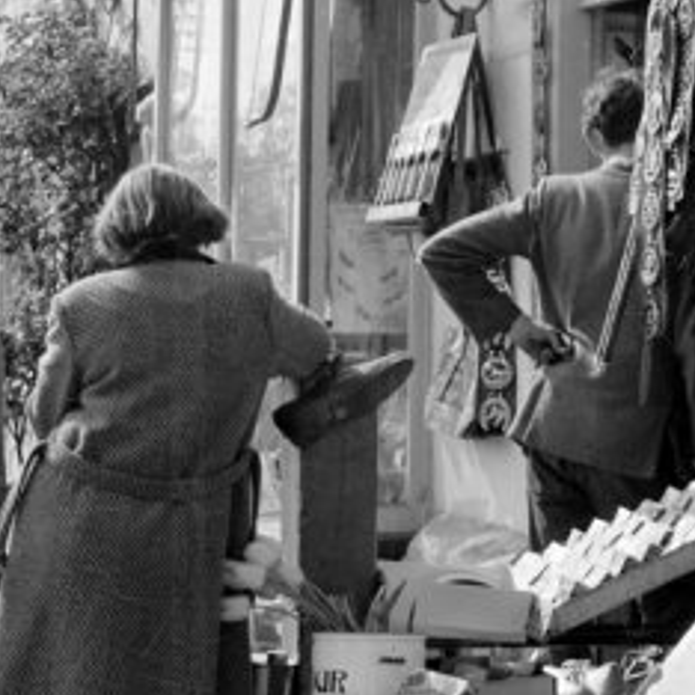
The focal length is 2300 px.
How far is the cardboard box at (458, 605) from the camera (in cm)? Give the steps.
Opposite edges: (379, 604), (537, 614)
Real size ≈ 36.9 cm
Size in pixels = √((537 - 379)² + (614 - 604)²) = 158 px
Depth = focal length · real size / size in pixels = 2300 · 36.9 / 158 = 537.2 cm
